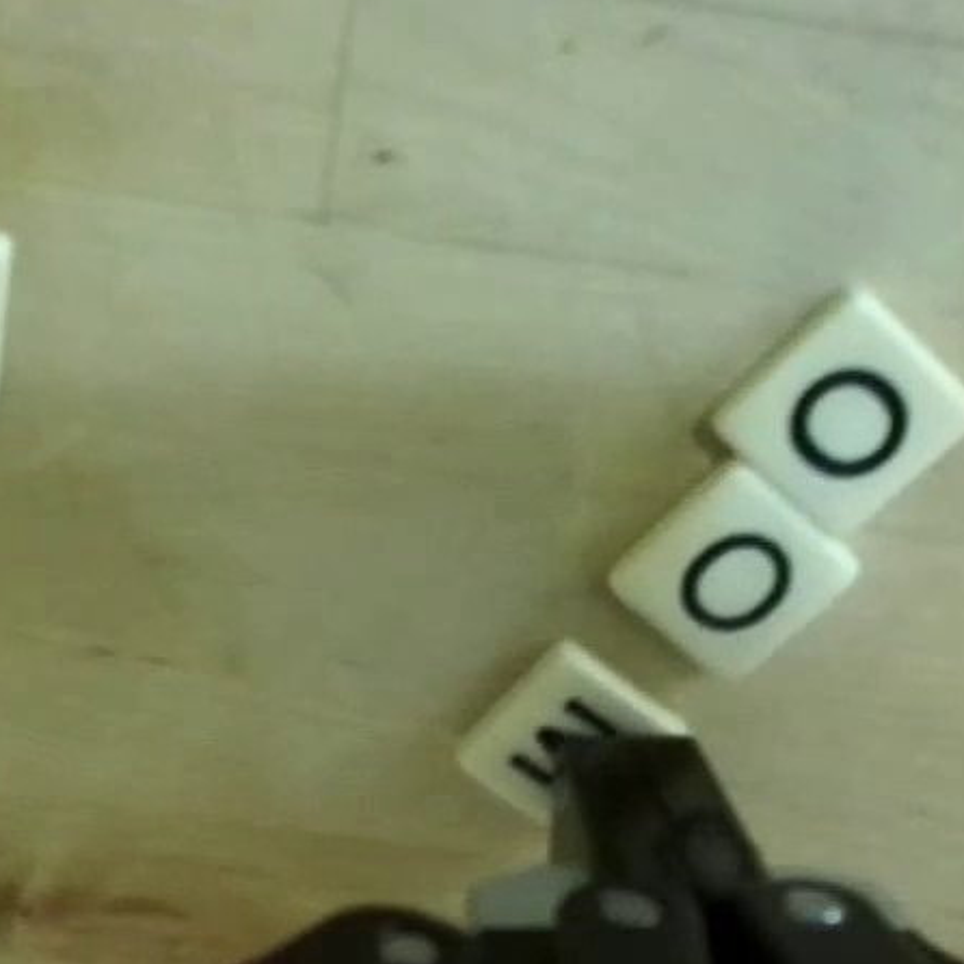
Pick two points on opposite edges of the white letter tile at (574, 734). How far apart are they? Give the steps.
Actual span ≈ 2.0 cm
Edges: (506, 803), (628, 681)
Span in pixels = √((628 - 506)² + (803 - 681)²) = 173 px
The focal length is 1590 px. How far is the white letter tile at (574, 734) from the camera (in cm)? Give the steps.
Distance from the camera = focal length · actual span / span in pixels = 1590 · 2.0 / 173 = 18.4 cm
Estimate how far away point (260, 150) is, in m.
0.145
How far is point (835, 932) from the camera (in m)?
0.124
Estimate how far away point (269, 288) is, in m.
0.152
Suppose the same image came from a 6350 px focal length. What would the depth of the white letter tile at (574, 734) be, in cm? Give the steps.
Distance from the camera = focal length · actual span / span in pixels = 6350 · 2.0 / 173 = 73.4 cm
